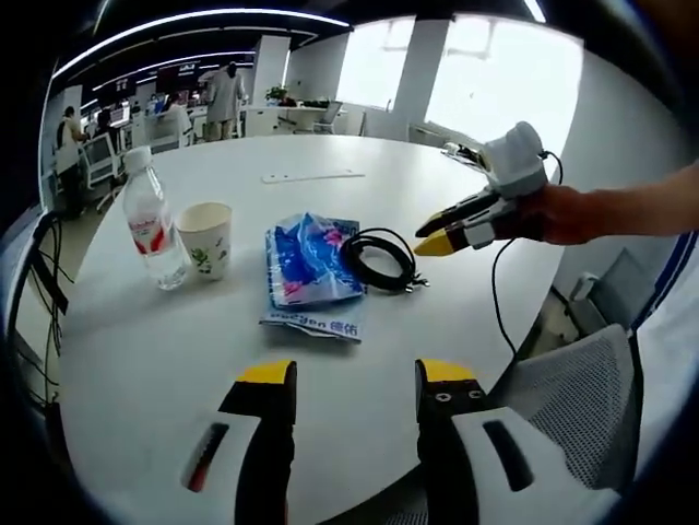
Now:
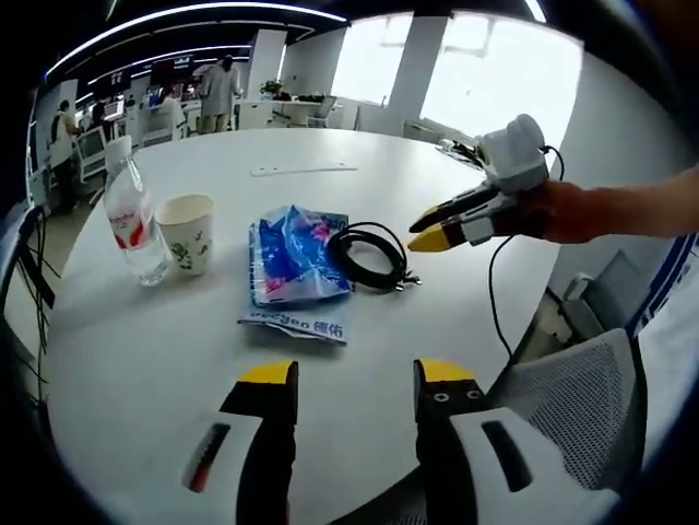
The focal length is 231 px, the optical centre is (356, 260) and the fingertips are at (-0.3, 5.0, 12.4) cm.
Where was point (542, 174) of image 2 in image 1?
[540, 179]
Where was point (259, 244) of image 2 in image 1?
[275, 250]
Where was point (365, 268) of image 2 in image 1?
[376, 272]
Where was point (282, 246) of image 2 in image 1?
[297, 251]
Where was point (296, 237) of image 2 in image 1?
[310, 243]
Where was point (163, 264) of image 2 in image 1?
[181, 269]
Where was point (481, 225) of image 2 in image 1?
[482, 230]
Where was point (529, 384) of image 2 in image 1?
[533, 379]
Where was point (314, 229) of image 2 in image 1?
[326, 234]
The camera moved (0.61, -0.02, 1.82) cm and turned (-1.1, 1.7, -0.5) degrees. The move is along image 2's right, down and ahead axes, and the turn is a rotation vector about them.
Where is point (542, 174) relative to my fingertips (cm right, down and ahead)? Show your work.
Same point in image 1: (540, 179)
Lens distortion: significant, but it mostly cancels in the depth
With the camera's turn undone = (540, 179) rotated by (1.1, -1.7, 0.5) degrees = (531, 177)
Disparity in x = 531 - 542 = -11 px
Pixels from centre = 531 - 356 = 175 px
Depth = (focal length * move right - pixels from centre * move ahead) / disparity = (231 * 0.61 - 175 * 1.82) / (-11) = (140.91 - 318.5) / (-11) = -177.59 / (-11) = 16.1 cm
Right of the camera: about 18.5 cm
Down from the camera: about -8.6 cm
Offset = (right, down, depth) - fingertips = (18.5, -8.6, 16.1) - (-0.3, 5.0, 12.4) = (18.8, -13.6, 3.7) cm
Between the fingers? no
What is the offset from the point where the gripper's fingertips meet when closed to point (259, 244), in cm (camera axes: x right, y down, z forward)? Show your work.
Same point in image 1: (275, 250)
Lens distortion: small
With the camera's turn undone = (275, 250) rotated by (1.1, -1.7, 0.5) degrees = (267, 245)
Disparity in x = 267 - 259 = 8 px, too small to triangulate
Depth: about 26.5 cm
Right of the camera: about -11.9 cm
Down from the camera: about -2.0 cm
Offset = (right, down, depth) - fingertips = (-11.9, -2.0, 26.5) - (-0.3, 5.0, 12.4) = (-11.6, -7.0, 14.1) cm
Between the fingers? no
